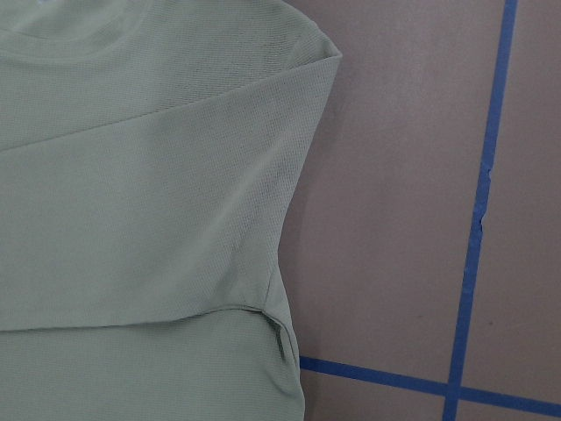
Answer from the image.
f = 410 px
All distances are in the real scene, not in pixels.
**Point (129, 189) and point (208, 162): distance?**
approximately 69 mm

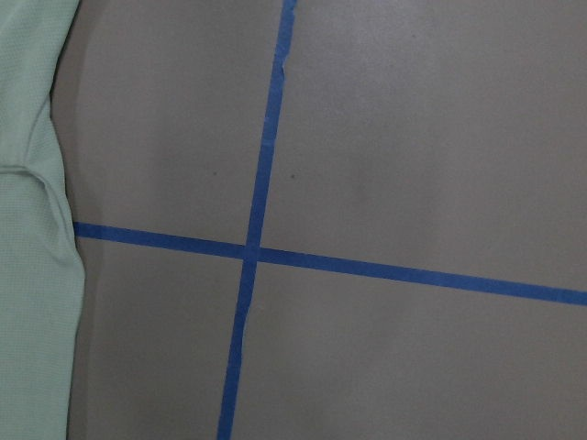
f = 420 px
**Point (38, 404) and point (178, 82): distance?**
approximately 244 mm

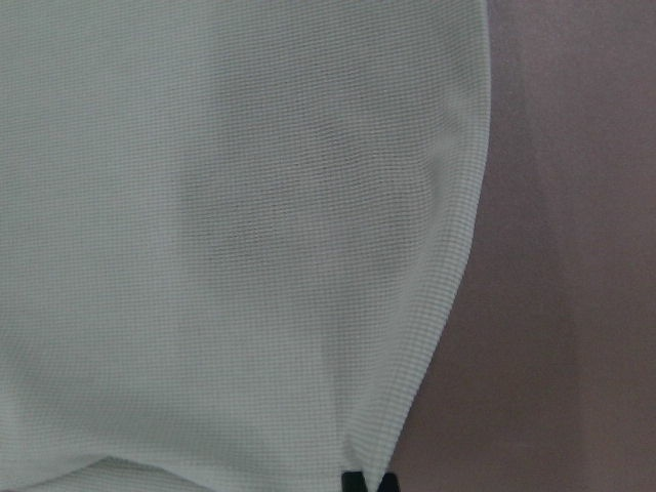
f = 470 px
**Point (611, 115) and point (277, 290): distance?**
approximately 159 mm

